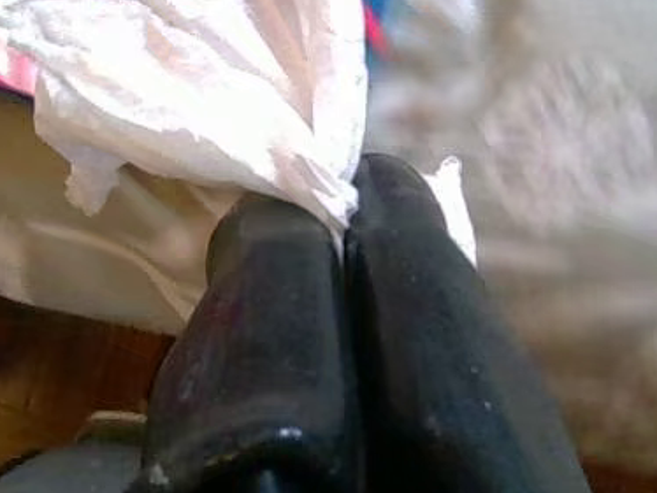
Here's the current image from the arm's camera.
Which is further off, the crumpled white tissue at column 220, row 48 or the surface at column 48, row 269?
Farther: the surface at column 48, row 269
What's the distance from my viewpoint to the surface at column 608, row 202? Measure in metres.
0.24 metres, roughly.
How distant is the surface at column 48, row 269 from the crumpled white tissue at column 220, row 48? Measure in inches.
Around 7 inches.
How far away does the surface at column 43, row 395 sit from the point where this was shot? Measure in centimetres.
Approximately 82 centimetres.
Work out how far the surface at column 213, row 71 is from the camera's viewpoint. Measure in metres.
Looks like 0.09 metres.
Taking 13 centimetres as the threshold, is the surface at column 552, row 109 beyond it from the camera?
Yes
